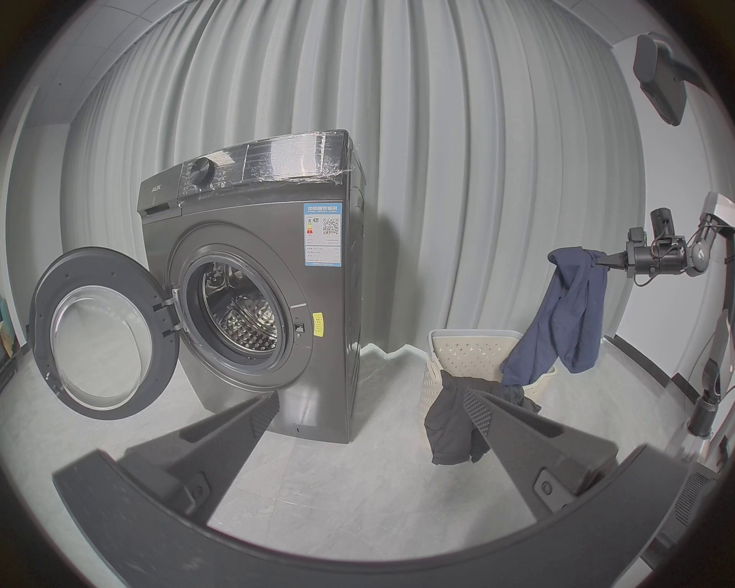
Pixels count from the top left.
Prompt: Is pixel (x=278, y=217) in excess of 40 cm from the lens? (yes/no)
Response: No

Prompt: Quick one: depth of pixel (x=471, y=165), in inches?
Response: It's 29.2 in away.

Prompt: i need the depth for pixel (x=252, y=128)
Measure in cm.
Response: About 69.8 cm.

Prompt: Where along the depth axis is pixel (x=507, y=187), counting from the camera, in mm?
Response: About 778 mm from the camera.

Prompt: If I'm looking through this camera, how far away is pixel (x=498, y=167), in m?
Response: I'd say 0.694 m.

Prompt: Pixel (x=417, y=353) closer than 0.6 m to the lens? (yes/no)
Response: No

